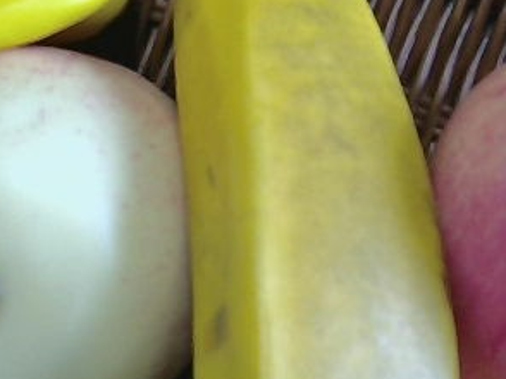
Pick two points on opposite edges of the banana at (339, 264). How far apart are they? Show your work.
Physical size ≈ 4.0 cm
Endpoints: (193, 260), (443, 267)
Apparent size = √((443 − 193)² + (267 − 260)²) = 250 px
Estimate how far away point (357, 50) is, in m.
0.14
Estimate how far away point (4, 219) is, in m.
0.13
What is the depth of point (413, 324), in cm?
11.7
